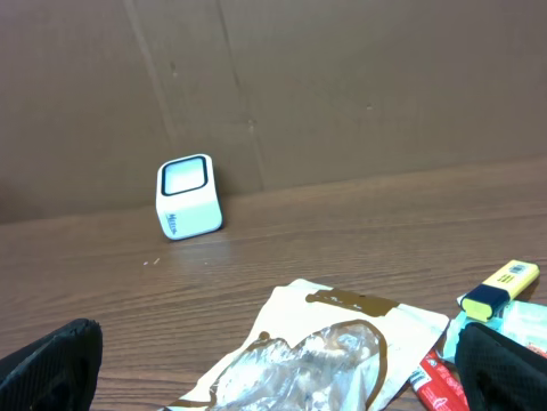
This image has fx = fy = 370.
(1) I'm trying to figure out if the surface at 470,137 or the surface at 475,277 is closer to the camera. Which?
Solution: The surface at 475,277 is the nearer one.
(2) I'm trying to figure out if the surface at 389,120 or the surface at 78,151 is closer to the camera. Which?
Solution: The surface at 389,120 is the nearer one.
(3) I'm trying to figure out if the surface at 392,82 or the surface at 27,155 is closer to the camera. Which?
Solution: The surface at 392,82 is the nearer one.
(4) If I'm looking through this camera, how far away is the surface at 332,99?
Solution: Around 566 mm.
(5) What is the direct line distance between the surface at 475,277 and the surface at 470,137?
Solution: It comes to 286 mm.
